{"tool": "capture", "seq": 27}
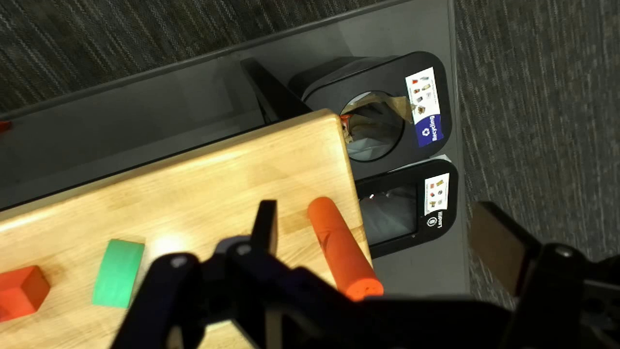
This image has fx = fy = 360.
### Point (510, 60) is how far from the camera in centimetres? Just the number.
156.7

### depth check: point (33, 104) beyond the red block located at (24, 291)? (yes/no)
Yes

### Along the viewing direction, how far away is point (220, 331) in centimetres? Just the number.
48.9

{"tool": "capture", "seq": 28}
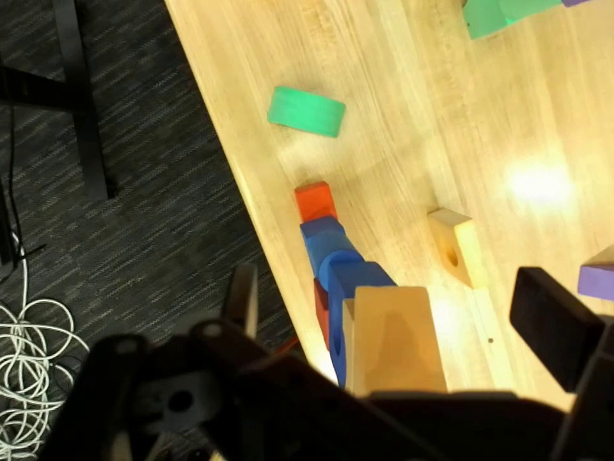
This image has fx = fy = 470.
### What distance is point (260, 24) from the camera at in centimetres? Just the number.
49.8

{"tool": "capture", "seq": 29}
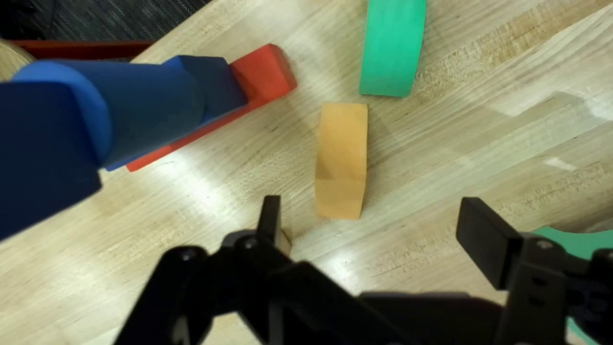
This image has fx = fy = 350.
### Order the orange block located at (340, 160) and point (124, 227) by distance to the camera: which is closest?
orange block located at (340, 160)

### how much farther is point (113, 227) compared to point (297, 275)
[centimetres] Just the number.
25.7

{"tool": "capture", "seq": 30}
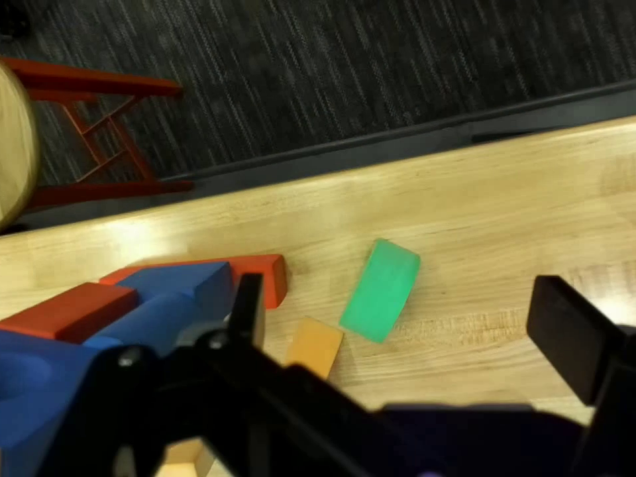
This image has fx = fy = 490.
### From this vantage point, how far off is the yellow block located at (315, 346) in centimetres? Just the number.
41.2

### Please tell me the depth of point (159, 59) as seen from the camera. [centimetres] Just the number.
135.5

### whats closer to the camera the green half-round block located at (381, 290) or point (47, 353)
point (47, 353)

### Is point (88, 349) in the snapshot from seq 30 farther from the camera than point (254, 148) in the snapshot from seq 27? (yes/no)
No

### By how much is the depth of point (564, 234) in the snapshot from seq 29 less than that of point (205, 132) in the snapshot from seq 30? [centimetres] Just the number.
110.7

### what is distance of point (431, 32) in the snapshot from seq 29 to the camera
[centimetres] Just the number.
26.8

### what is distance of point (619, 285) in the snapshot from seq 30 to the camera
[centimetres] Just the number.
37.8

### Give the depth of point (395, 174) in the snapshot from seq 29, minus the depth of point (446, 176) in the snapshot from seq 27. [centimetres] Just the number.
-79.9

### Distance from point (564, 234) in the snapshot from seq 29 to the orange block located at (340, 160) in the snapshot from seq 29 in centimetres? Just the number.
19.0

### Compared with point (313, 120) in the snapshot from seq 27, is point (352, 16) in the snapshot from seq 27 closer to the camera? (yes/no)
No

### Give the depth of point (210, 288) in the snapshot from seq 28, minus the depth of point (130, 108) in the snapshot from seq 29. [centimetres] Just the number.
140.8

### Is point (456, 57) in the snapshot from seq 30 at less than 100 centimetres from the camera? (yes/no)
No

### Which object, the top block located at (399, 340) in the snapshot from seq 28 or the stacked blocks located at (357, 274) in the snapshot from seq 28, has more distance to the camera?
stacked blocks

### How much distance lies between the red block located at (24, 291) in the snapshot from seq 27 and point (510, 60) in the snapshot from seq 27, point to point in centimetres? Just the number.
179.3

